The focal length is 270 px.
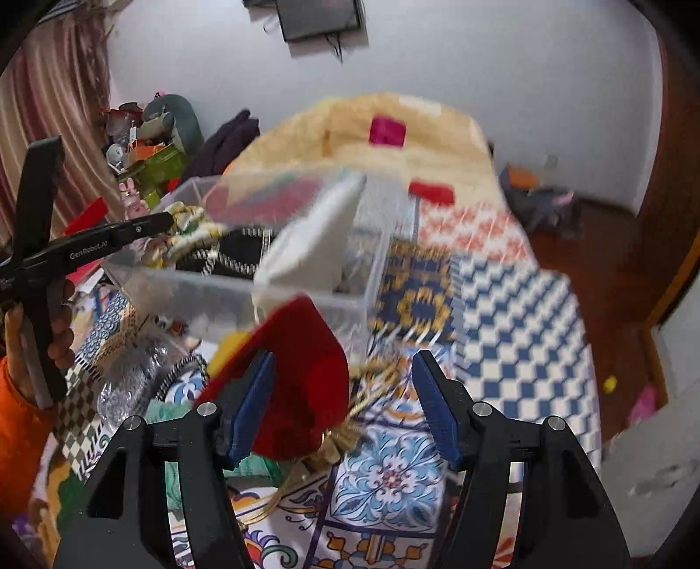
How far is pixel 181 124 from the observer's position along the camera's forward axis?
126.4 centimetres

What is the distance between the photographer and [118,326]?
0.766 feet

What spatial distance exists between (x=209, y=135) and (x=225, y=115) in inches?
8.24

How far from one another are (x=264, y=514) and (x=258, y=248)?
0.702 feet

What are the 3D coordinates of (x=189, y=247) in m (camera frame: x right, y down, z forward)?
(-0.134, -0.038, 0.209)

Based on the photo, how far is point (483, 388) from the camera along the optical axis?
160 millimetres

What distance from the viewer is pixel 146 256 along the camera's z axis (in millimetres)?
193

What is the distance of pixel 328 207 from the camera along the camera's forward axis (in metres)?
0.166

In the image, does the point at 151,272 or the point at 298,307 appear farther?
the point at 151,272

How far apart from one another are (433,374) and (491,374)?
0.357 ft

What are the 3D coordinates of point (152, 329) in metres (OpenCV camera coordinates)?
(-0.186, 0.038, 0.218)

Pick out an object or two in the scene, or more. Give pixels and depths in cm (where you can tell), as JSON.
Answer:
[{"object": "bin", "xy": [211, 293], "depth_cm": 15.6}, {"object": "floral cloth", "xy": [193, 232], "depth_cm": 21.5}, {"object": "gold tasselled cord", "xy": [346, 433]}, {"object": "red cloth", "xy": [302, 372], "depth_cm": 11.8}]

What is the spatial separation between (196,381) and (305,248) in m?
0.137

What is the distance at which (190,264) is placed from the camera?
204 millimetres

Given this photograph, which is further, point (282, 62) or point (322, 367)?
point (282, 62)

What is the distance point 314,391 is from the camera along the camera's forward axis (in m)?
0.124

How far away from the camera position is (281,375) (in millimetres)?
112

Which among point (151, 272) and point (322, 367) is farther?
point (151, 272)
